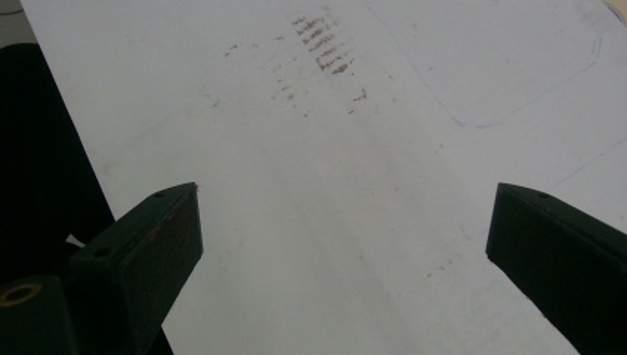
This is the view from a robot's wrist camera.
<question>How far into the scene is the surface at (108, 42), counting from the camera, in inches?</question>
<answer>12.2in</answer>
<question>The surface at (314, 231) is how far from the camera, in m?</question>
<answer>0.271m</answer>
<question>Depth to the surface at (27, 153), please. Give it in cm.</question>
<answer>37.6cm</answer>
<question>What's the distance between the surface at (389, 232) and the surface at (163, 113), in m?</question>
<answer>0.229m</answer>
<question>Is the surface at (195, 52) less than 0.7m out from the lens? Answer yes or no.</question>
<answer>Yes</answer>
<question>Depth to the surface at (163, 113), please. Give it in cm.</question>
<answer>29.4cm</answer>
